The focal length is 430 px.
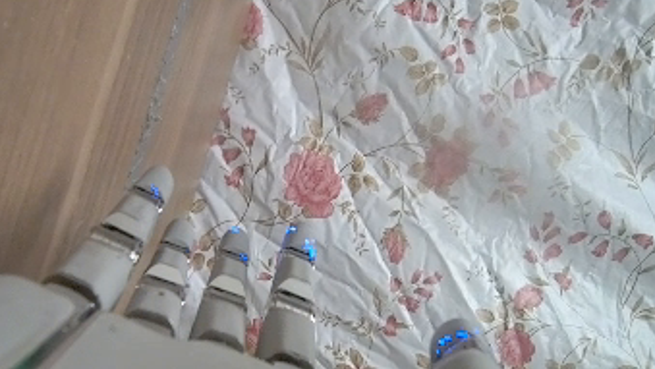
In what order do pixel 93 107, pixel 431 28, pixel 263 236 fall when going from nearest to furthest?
pixel 93 107
pixel 263 236
pixel 431 28

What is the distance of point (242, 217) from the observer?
547 millimetres

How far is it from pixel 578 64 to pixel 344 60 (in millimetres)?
298

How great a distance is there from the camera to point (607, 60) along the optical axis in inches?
24.88

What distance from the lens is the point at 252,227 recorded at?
0.547 meters

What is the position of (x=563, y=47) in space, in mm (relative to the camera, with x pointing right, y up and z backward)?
(291, 156, -628)

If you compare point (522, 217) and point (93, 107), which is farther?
point (522, 217)

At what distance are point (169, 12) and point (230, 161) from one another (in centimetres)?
29.0

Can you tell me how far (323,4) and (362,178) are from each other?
21.1cm

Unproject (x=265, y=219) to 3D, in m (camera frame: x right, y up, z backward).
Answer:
(-0.083, -0.042, -0.551)

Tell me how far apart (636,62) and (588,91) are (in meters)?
0.063

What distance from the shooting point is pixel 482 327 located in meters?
0.574

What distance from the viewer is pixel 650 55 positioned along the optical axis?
63.4cm

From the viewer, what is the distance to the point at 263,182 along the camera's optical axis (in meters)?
0.555

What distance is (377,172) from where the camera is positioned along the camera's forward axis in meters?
0.588

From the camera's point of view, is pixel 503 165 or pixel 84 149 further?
pixel 503 165

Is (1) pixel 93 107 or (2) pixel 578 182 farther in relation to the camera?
(2) pixel 578 182

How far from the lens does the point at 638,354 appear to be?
0.612m

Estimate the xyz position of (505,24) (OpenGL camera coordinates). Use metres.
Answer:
(0.218, 0.183, -0.619)

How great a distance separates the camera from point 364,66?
1.933 ft

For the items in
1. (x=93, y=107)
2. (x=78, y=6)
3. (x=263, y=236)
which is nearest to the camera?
(x=78, y=6)

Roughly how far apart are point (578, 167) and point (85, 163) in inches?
23.84

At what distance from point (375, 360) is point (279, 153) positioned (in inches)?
10.92
